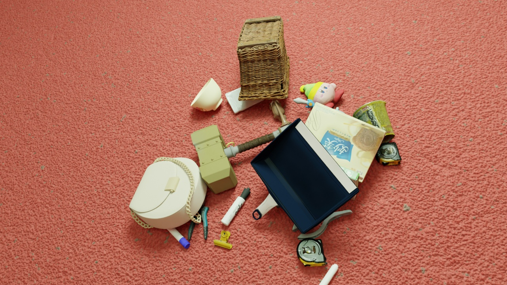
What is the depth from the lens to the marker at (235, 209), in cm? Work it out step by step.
Opposite edges: (249, 187), (223, 224)
True span across the view ≈ 12.8 cm
Apparent span = √((249 − 223)² + (224 − 187)²) = 45 px
Focal length ≈ 360 px
Distance from the camera = focal length × true span ÷ apparent span = 360 × 12.8 ÷ 45 = 102.4 cm
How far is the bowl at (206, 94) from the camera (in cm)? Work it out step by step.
Opposite edges: (213, 79), (192, 107)
True span across the view ≈ 11.8 cm
Apparent span = √((213 − 192)² + (107 − 79)²) = 35 px
Distance from the camera = focal length × true span ÷ apparent span = 360 × 11.8 ÷ 35 = 121.4 cm
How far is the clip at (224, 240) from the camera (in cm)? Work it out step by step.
Opposite edges: (223, 230), (223, 247)
True span across the view ≈ 4.9 cm
Apparent span = 247 − 230 = 17 px
Distance from the camera = focal length × true span ÷ apparent span = 360 × 4.9 ÷ 17 = 103.8 cm
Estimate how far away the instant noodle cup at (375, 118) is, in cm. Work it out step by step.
Opposite edges: (359, 107), (393, 137)
True span across the view ≈ 13.3 cm
Apparent span = √((393 − 359)² + (137 − 107)²) = 45 px
Distance from the camera = focal length × true span ÷ apparent span = 360 × 13.3 ÷ 45 = 106.4 cm
